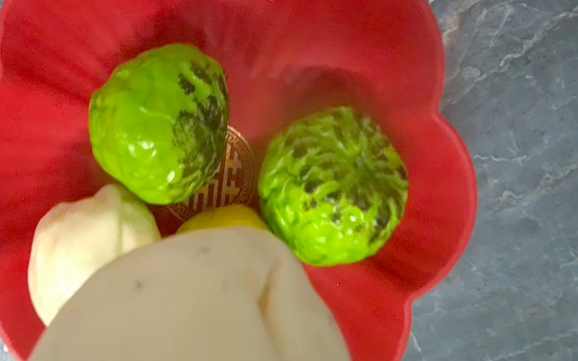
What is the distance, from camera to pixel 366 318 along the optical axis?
251mm

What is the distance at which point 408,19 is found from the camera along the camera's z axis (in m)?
0.22

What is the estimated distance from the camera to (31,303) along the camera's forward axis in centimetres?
21.3

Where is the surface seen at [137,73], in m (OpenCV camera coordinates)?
(-0.067, -0.044, 0.183)

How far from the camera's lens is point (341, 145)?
213mm

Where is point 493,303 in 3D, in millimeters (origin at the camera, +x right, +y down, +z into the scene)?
(117, 68, 304)

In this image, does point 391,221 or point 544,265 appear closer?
point 391,221

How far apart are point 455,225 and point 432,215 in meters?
0.01

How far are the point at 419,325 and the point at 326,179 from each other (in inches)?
5.57

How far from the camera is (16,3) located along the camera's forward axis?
7.21 inches

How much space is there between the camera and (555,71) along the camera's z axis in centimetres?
28.9

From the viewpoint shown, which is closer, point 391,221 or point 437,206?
point 391,221

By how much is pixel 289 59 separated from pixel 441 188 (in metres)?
0.10

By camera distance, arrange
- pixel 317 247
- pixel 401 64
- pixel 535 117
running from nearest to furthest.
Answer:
pixel 317 247, pixel 401 64, pixel 535 117

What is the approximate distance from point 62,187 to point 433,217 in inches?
7.88

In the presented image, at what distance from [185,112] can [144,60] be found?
3.0 centimetres

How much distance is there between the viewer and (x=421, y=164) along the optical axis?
9.50 inches

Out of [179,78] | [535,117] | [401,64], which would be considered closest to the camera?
[179,78]

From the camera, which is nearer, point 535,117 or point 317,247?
point 317,247

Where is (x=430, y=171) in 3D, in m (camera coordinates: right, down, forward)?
(0.066, -0.005, 0.240)

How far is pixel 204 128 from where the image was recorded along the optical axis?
193 millimetres

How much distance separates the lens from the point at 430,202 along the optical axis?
0.24m

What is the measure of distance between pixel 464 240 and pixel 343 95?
9.0cm
